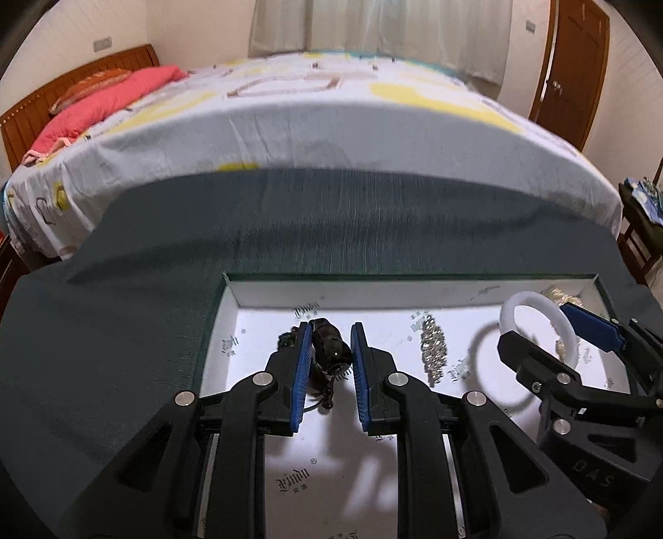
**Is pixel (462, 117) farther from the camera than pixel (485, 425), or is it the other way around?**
Pixel (462, 117)

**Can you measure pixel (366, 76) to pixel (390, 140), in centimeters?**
35.0 cm

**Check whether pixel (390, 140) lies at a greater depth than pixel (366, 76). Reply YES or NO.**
NO

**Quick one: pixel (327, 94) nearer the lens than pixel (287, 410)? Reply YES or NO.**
NO

